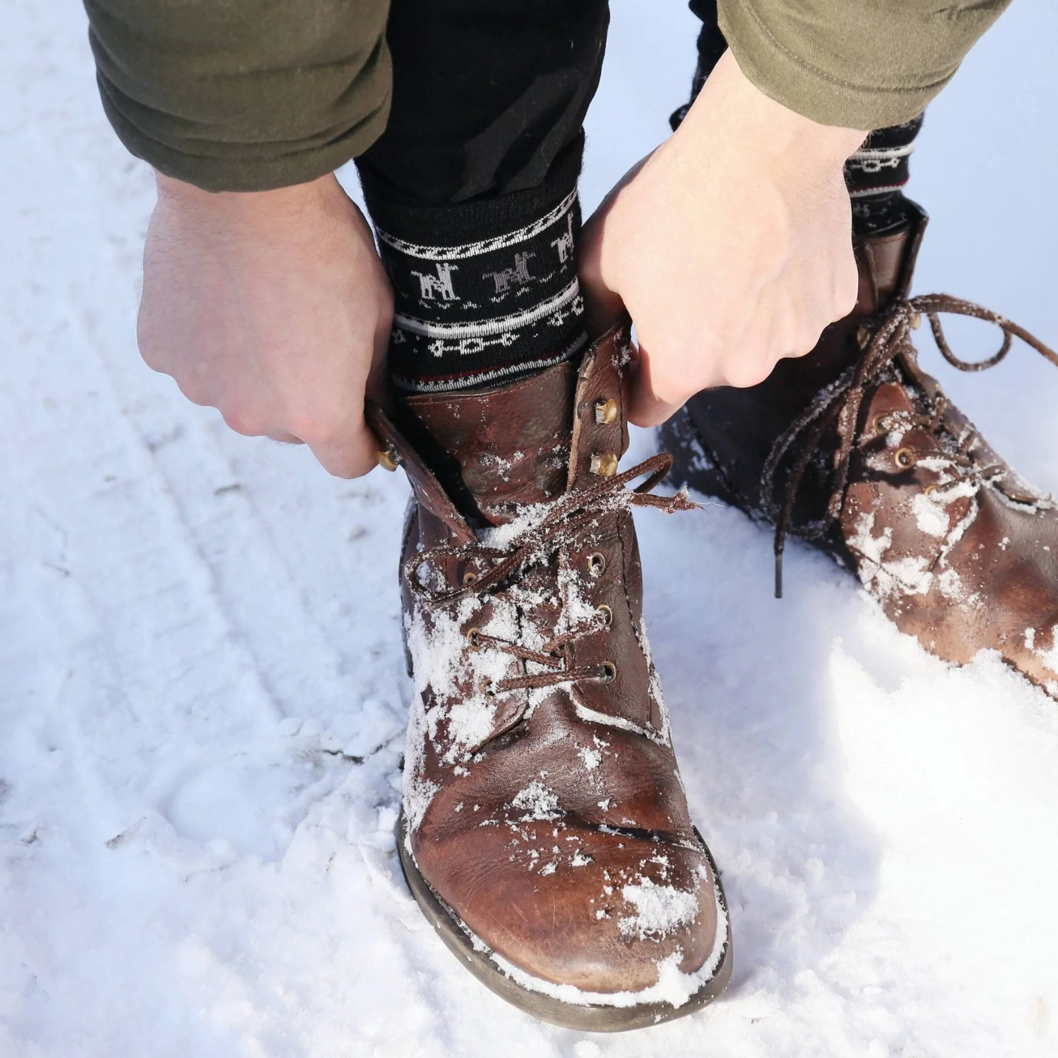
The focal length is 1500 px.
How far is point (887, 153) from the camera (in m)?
0.64
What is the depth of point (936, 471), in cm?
65.3
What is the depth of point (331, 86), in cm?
46.6
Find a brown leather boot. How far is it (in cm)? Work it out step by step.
Location: (545, 706)
Opposite edges: (497, 388), (592, 1028)
Size in pixels = sqrt((592 - 497)^2 + (1028 - 388)^2) = 647 px
Real size: about 25.0 cm
Distance = focal length * real size / size in pixels = 1500 * 25.0 / 647 = 58.0 cm
